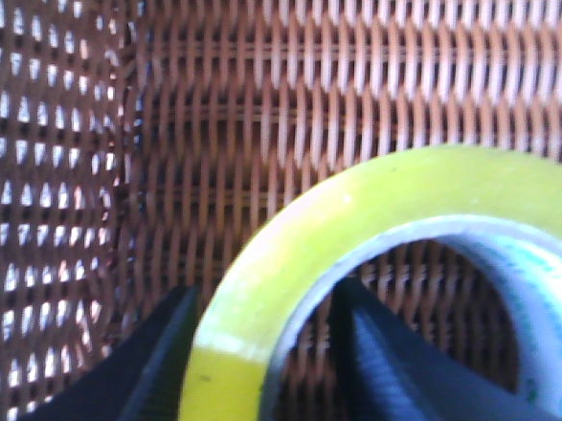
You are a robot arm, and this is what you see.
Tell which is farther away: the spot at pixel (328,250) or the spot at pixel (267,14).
spot at pixel (267,14)
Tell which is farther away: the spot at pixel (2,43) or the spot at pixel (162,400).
spot at pixel (2,43)
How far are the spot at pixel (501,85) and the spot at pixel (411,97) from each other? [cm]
2.9
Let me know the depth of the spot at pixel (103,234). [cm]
15.3
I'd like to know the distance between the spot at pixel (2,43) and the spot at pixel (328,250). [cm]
10.4
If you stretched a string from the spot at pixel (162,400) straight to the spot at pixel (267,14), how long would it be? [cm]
12.4
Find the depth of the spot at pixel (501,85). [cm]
15.2
